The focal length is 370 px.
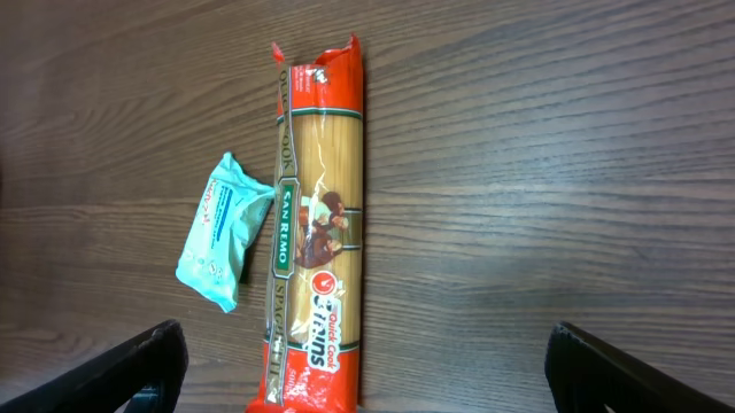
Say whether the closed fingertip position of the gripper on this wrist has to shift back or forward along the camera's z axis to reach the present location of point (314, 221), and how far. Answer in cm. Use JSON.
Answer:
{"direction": "forward", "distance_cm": 18.9}

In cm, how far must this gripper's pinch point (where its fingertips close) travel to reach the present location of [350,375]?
21.3

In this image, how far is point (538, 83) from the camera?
0.872ft

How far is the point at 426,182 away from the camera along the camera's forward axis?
0.963 feet

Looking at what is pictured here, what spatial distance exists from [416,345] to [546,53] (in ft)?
0.779

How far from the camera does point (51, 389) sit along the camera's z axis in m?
0.061

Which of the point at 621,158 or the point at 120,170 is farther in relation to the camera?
the point at 120,170

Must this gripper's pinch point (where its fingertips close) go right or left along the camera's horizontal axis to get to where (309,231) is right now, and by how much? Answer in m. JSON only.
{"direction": "left", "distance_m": 0.041}

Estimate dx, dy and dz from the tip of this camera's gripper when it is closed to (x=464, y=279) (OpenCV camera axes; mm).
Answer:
(75, 21, 183)

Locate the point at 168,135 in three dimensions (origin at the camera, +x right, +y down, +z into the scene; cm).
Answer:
(-21.8, -7.7, 41.3)

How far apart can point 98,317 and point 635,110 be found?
1.871 ft

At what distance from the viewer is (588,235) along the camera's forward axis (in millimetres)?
247

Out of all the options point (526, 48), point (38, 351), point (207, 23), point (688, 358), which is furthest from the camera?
point (38, 351)

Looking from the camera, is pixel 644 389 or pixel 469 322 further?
pixel 469 322

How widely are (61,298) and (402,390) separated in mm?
456

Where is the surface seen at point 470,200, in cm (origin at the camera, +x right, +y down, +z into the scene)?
(8.0, -0.3, 27.9)

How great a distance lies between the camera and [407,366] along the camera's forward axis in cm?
29.0

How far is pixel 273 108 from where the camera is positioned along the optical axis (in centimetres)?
35.8

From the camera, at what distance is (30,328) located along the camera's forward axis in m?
0.494

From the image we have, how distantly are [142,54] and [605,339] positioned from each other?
53.7 centimetres

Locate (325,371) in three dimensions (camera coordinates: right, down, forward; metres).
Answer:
(-0.029, 0.125, 0.278)

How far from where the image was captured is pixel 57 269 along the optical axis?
1.574 feet

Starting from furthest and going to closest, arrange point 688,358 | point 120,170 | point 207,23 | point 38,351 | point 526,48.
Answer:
point 38,351, point 120,170, point 207,23, point 526,48, point 688,358

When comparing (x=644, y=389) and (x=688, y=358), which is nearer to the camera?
(x=644, y=389)

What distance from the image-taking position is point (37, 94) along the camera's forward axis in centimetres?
52.4

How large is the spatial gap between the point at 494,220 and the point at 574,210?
0.053 meters
